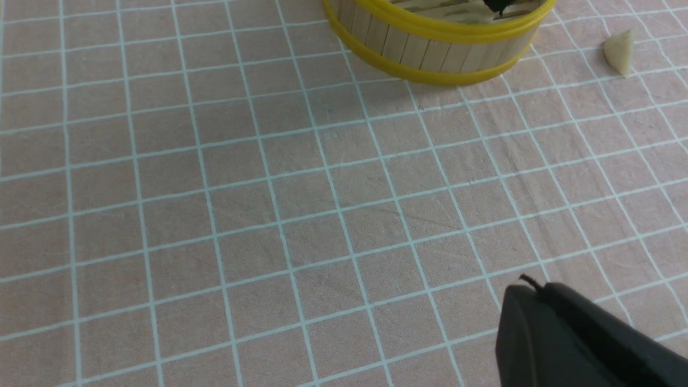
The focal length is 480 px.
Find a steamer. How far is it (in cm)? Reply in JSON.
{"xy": [429, 51], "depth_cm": 42.2}
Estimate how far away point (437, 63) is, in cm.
43.5
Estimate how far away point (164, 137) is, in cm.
39.1
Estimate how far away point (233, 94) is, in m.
0.421
